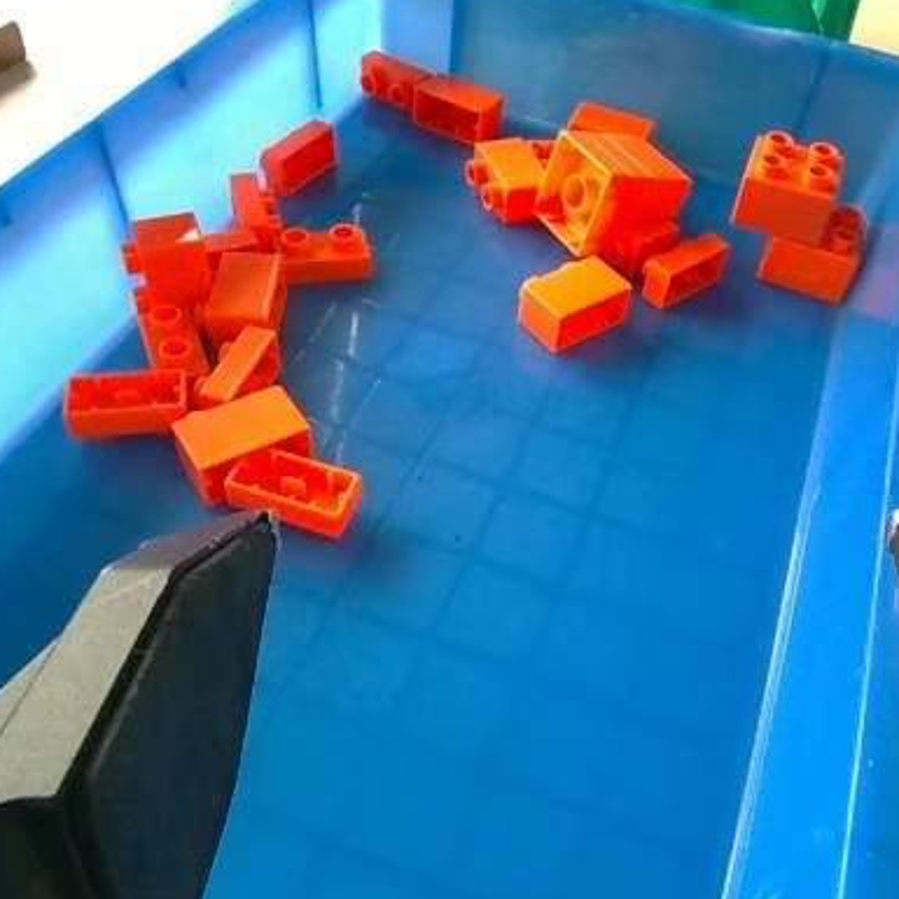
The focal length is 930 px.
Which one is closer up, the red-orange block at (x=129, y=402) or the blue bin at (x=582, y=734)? the blue bin
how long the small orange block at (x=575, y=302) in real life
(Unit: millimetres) 33 millimetres
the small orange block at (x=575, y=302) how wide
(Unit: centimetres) 2 centimetres
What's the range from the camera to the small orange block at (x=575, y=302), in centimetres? 27 centimetres
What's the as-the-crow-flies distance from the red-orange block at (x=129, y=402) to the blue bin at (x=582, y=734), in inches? 5 inches
